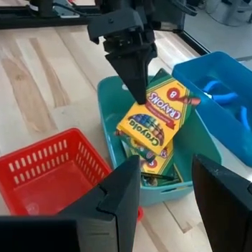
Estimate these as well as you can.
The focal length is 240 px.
Query: What is the projected distance from the fingertips to the yellow-and-green crayon box at (x=157, y=113) along the approach direction (millimeters)?
Result: Something like 215 millimetres.
